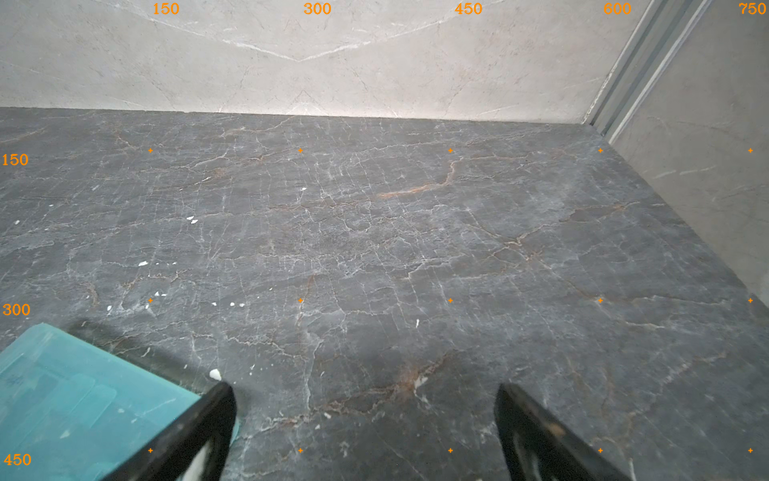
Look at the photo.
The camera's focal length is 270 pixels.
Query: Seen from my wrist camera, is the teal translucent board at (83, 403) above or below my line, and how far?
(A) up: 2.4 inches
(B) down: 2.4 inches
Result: B
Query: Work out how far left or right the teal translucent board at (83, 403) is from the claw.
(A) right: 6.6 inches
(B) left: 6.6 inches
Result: B
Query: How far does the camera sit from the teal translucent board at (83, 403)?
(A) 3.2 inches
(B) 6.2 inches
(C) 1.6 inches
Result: B
